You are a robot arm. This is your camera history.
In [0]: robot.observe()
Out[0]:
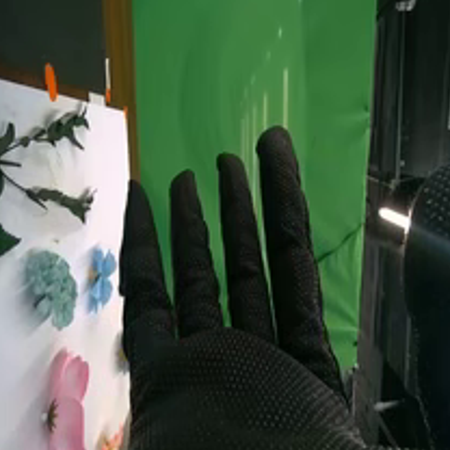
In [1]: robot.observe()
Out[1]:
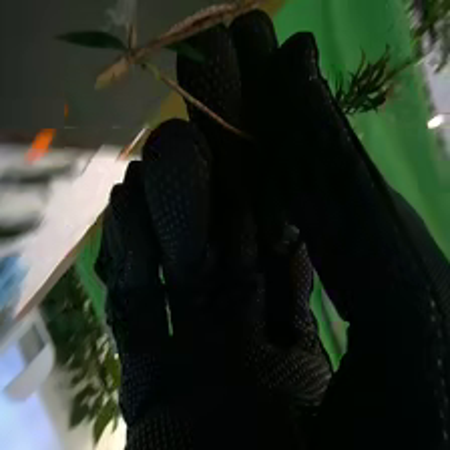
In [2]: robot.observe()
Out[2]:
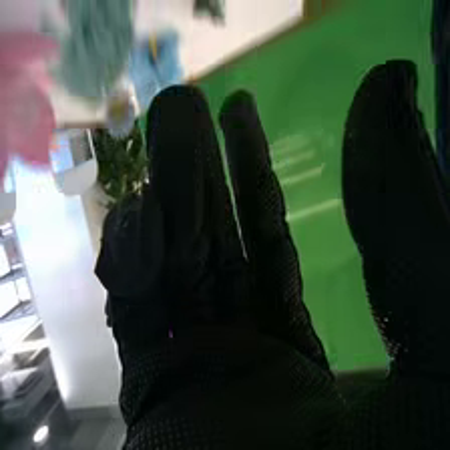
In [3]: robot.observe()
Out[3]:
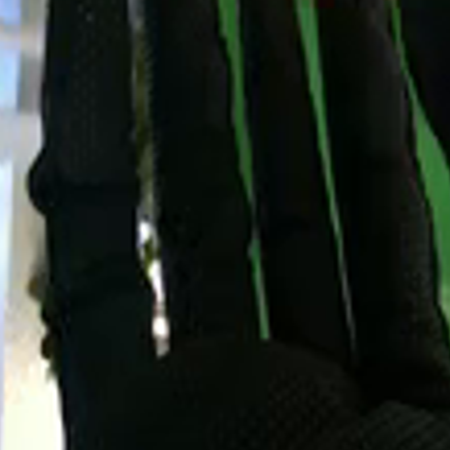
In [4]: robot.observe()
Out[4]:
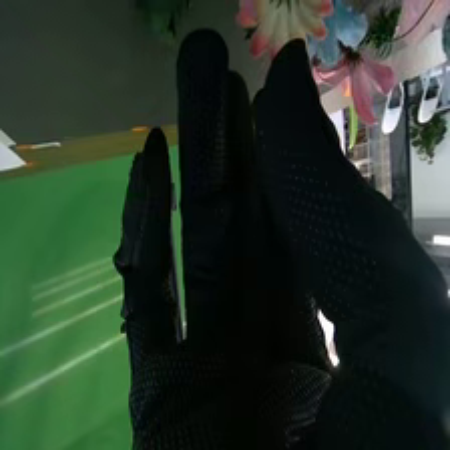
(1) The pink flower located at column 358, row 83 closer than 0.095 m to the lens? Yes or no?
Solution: no
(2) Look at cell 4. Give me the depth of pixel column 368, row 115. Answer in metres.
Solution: about 0.201 m
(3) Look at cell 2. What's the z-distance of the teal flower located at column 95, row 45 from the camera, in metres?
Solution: about 0.099 m
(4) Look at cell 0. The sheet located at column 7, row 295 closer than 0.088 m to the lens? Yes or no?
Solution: no
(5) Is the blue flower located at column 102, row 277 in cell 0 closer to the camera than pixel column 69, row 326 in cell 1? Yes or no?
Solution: yes
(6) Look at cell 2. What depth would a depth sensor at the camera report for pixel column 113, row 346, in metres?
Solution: about 2.666 m
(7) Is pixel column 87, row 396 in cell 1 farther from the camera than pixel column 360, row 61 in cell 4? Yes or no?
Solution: yes
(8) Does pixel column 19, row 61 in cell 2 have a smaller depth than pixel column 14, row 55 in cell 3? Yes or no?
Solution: yes
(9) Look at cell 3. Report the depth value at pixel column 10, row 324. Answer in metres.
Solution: about 2.556 m
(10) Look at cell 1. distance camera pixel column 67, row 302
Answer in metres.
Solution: about 2.414 m
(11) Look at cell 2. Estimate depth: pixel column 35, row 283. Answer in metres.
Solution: about 2.738 m
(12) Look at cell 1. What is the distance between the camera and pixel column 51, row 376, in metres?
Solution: about 2.329 m
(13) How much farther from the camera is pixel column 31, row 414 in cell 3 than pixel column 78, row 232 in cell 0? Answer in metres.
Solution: 2.399 m
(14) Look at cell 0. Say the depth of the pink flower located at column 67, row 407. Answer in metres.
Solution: about 0.227 m
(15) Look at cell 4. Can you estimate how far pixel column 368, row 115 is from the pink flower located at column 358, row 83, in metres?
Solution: about 0.019 m
